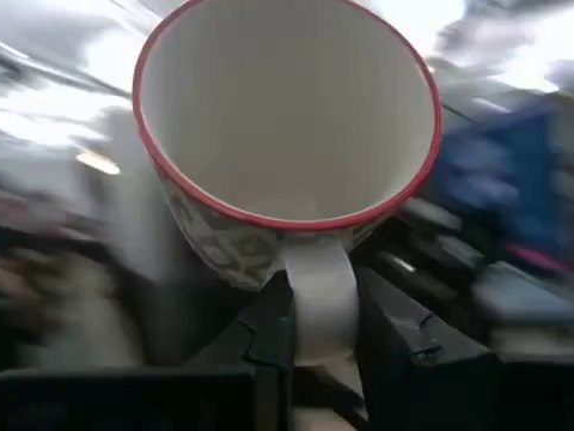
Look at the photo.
[request] Given the surface at 478,368 and the surface at 380,333, return the one closer to the camera.
A: the surface at 380,333 B: the surface at 478,368
[reply] B
[request] Given the surface at 306,79 and the surface at 252,305, return the one closer to the camera.
A: the surface at 252,305 B: the surface at 306,79
[reply] A
[request] Given the surface at 273,253 and the surface at 395,384, return the one closer to the camera.
A: the surface at 273,253 B: the surface at 395,384
[reply] B
[request] Estimate the distance from the camera to the surface at 300,272.
A: 15 centimetres B: 9 centimetres
[reply] B
[request] Next, the distance between the surface at 478,368 and the surface at 252,305.
A: 7 centimetres B: 5 centimetres C: 2 centimetres D: 3 centimetres
[reply] B
[request] How far is the surface at 380,333 located from the surface at 273,253? No need to be exact.
[reply] 4 centimetres
